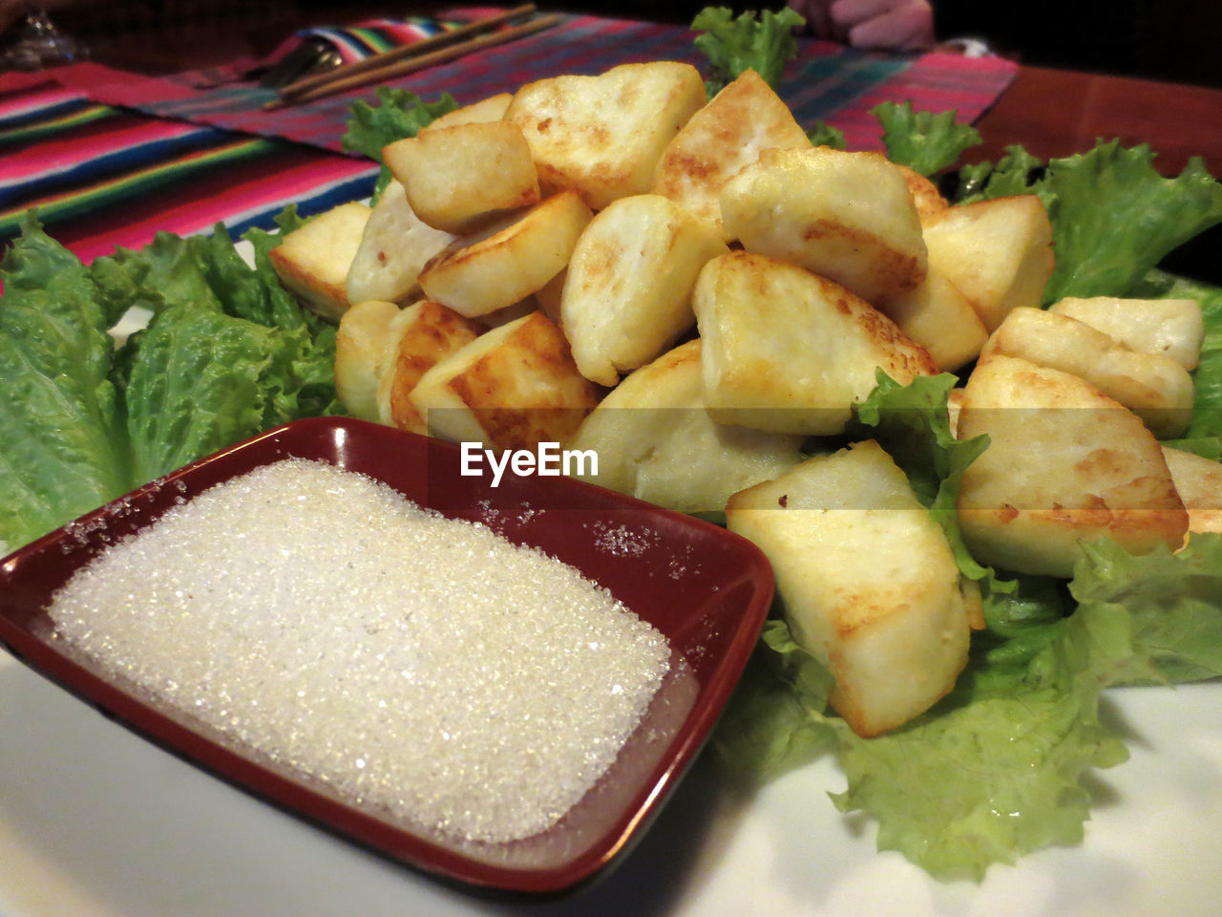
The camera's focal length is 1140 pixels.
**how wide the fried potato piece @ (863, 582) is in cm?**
2.5 cm.

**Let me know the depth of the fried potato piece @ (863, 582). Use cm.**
15.6 cm.

